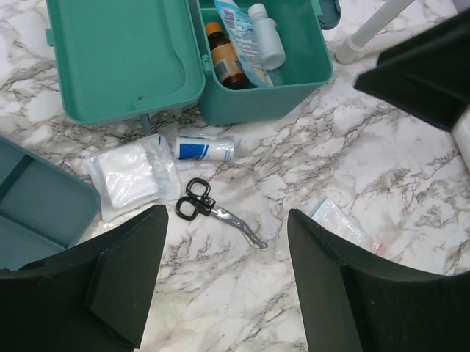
Operator: Taking error as where the robot ended minus where it should be, in image x increasing rightward: if it should be at the medicine kit at x=134, y=59 but ended at the brown bottle at x=229, y=72, is the error negative or positive?
Robot: Positive.
Operator: Suppose the medicine kit at x=134, y=59 gets packed so it sits right over the brown bottle at x=229, y=72. In the photo, does the medicine kit at x=134, y=59 move right or left?
Robot: Right.
Operator: Was the camera aimed too far left to have the small packet at x=134, y=174 centred?
Robot: No.
Operator: For someone behind the camera facing the same way, is the dark teal compartment tray at x=49, y=207 on their left-hand side?
Robot: Yes.
